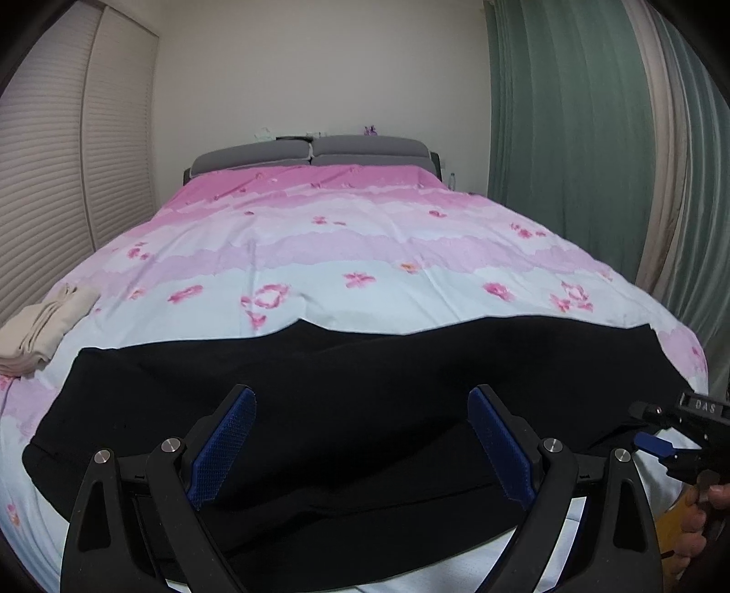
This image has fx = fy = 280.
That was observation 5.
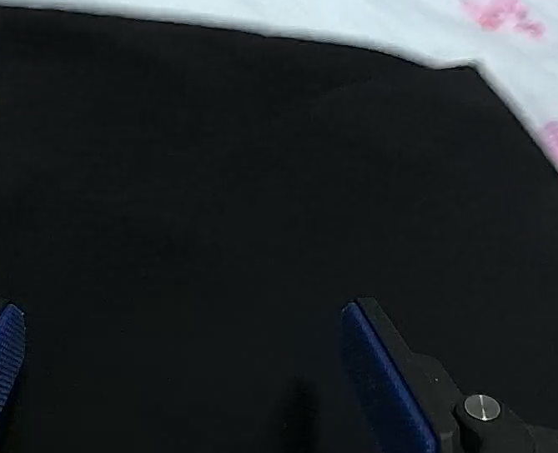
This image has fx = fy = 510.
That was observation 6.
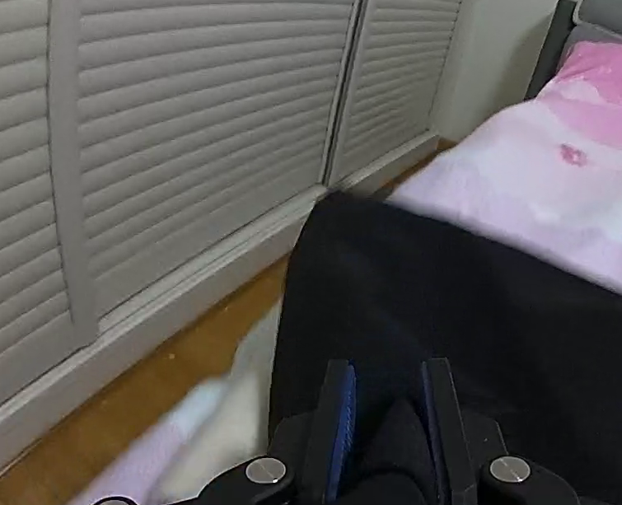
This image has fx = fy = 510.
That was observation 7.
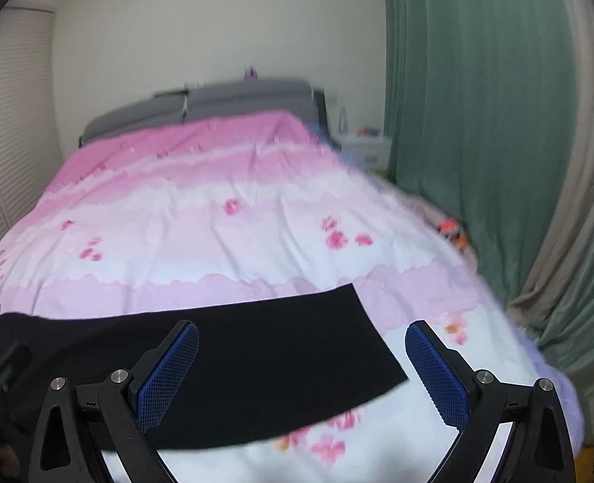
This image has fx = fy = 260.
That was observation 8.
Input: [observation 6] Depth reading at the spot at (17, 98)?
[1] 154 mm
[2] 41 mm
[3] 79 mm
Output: 1
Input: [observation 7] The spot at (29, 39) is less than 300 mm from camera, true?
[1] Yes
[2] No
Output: 2
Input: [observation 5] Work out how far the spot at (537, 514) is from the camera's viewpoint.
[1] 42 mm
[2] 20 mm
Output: 1
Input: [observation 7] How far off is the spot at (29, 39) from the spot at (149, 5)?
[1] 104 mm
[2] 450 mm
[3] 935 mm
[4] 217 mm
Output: 4
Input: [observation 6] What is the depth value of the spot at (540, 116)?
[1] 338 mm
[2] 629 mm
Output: 1
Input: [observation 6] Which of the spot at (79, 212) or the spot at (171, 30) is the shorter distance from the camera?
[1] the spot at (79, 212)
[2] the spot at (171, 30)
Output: 1
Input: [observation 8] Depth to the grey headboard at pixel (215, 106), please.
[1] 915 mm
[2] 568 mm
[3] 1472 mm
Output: 3
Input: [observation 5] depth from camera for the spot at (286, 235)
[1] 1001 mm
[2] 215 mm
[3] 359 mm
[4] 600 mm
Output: 4
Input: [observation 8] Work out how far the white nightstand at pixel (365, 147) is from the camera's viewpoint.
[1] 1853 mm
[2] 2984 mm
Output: 1
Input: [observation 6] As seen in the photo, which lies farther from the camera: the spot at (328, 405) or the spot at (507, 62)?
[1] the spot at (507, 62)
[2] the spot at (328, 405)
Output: 1
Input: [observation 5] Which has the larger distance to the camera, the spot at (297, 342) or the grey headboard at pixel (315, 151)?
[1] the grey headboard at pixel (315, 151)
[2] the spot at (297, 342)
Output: 1
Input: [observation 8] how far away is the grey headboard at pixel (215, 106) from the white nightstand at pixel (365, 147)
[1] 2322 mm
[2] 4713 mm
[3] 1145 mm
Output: 3
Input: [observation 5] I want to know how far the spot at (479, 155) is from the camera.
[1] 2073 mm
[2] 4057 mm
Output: 1
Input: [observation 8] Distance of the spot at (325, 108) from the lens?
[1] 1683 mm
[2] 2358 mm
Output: 1
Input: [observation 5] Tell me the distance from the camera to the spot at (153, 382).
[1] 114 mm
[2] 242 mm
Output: 2
